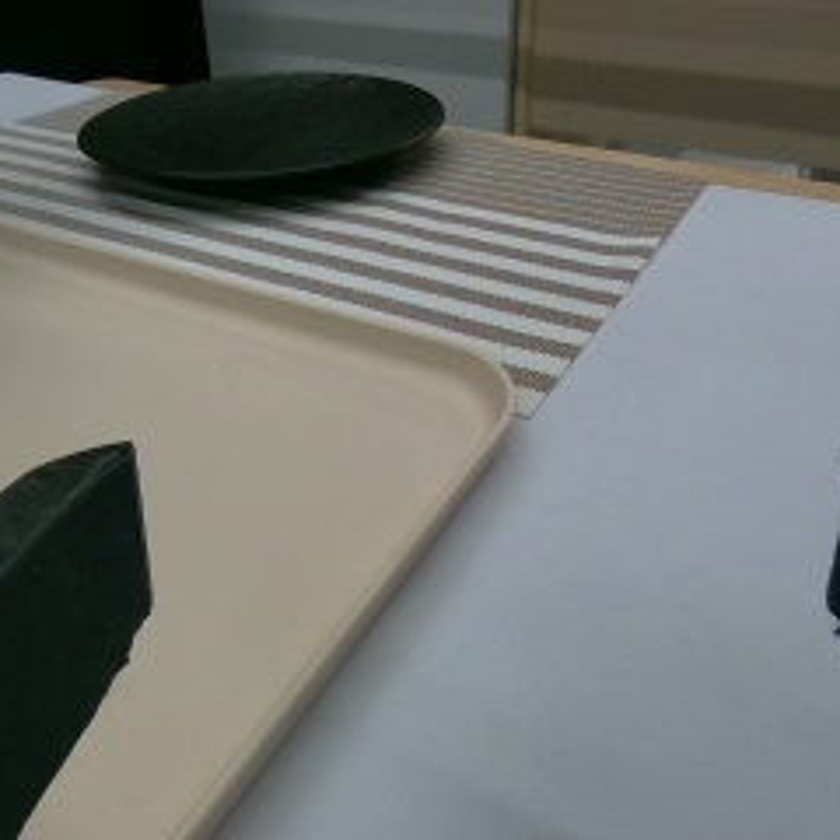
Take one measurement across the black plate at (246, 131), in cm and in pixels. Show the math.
Physical size ≈ 20.2 cm
Edge pixels: (78, 143), (441, 115)
Apparent size = √((441 − 78)² + (143 − 115)²) = 364 px
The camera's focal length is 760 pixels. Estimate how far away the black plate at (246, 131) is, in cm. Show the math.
Distance from the camera = focal length × physical size ÷ apparent size = 760 × 20.2 ÷ 364 = 42.2 cm
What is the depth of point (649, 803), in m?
0.143
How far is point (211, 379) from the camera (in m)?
0.256
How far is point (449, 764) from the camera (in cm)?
15.0
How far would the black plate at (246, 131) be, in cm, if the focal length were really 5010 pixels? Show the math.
Distance from the camera = focal length × physical size ÷ apparent size = 5010 × 20.2 ÷ 364 = 278.0 cm
